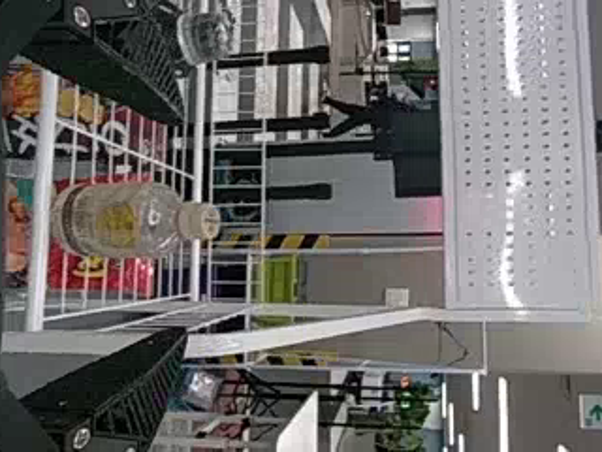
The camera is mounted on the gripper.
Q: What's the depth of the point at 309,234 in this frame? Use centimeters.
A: The camera is 222.2 cm from the point at 309,234.
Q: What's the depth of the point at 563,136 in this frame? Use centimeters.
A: The camera is 48.9 cm from the point at 563,136.
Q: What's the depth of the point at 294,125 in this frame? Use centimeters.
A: The camera is 181.1 cm from the point at 294,125.
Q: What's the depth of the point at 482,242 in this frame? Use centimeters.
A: The camera is 49.7 cm from the point at 482,242.
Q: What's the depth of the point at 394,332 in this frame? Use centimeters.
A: The camera is 207.5 cm from the point at 394,332.
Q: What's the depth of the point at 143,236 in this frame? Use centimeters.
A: The camera is 32.7 cm from the point at 143,236.
